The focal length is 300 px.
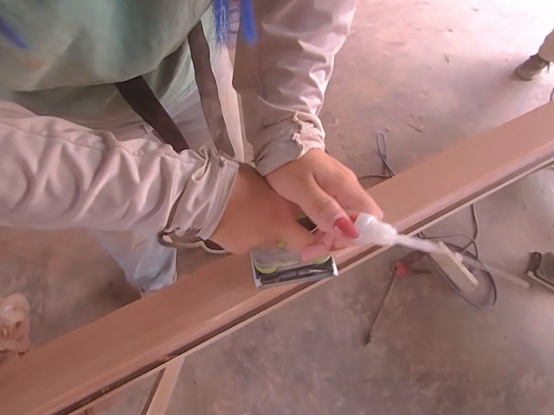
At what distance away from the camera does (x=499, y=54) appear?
153.4 centimetres

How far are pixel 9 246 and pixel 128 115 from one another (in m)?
1.142

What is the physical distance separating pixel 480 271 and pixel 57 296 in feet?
4.811

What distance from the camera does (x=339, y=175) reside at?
24.7cm

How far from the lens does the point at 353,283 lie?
3.417 ft

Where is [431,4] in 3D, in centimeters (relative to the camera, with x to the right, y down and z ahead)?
(95.6, -126.4, 185.7)

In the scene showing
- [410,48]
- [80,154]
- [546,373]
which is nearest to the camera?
[80,154]

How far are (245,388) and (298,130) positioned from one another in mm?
872

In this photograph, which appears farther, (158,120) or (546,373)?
(546,373)

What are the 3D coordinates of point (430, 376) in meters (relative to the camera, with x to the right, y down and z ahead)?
(0.453, 0.500, 0.895)

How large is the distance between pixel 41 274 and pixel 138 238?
0.689 metres

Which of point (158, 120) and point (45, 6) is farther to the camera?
point (158, 120)

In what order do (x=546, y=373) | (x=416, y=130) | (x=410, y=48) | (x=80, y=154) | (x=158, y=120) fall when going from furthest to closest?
(x=410, y=48)
(x=416, y=130)
(x=546, y=373)
(x=158, y=120)
(x=80, y=154)

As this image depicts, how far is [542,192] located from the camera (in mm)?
1223

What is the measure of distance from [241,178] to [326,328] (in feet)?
2.773

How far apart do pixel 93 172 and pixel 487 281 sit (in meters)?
1.197

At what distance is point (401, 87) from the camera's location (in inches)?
55.93

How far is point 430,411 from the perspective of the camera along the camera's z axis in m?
0.840

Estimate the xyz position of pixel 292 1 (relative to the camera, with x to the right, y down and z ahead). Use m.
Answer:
(0.012, -0.163, 0.234)

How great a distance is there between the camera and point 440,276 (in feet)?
3.323

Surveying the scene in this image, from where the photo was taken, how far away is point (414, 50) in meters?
1.658

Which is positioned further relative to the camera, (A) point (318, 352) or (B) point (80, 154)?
(A) point (318, 352)

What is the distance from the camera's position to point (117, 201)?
0.706 feet
